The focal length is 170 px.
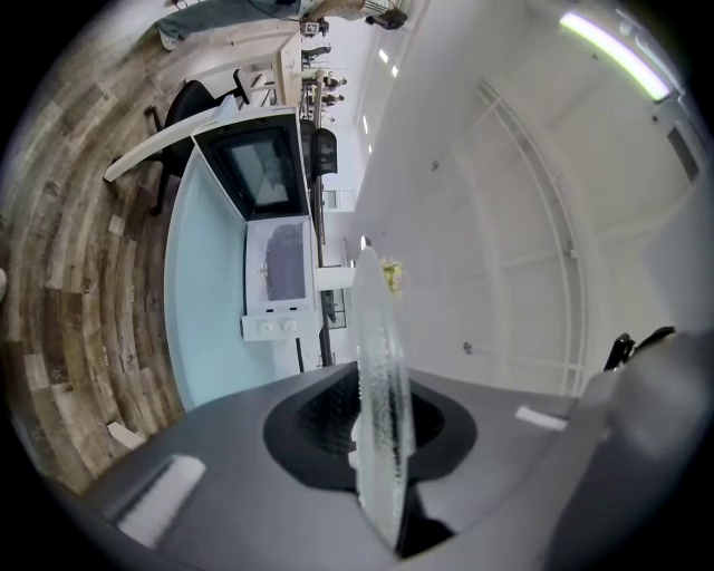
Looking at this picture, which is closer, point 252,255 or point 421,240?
point 252,255

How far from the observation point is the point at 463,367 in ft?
7.732

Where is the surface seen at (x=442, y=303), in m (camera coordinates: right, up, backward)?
(1.540, -0.347, -2.848)

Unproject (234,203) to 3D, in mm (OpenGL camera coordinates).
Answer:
(-362, 241, -408)

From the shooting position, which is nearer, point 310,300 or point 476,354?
point 310,300

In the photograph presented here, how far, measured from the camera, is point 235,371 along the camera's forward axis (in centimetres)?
38.0

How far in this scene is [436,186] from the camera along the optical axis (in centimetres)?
264.7

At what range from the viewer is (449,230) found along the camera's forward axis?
2598 millimetres

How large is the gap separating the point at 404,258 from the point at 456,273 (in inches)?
57.85

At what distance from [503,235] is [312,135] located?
2371mm

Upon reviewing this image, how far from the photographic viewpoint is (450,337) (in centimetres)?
266.8

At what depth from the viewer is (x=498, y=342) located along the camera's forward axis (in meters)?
1.841

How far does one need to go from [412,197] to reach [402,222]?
61.7cm

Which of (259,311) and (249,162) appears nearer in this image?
(249,162)

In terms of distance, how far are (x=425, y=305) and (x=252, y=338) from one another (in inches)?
130.15

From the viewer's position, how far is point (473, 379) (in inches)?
84.55

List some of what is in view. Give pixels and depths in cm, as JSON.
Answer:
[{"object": "plate", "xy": [379, 392], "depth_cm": 7.9}]

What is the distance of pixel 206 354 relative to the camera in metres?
0.279
